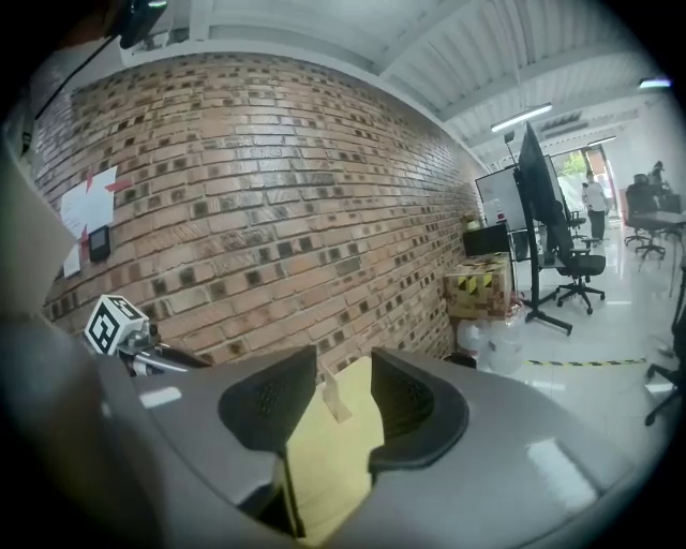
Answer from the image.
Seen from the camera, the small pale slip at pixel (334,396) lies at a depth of 36.4 centimeters.
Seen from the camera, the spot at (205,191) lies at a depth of 38.4 centimeters.
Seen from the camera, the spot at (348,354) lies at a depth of 60.3 centimeters.
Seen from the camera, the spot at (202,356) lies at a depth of 34.9 centimeters.
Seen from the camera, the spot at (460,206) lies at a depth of 141.0 centimeters.
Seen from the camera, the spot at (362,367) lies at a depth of 56.3 centimeters.
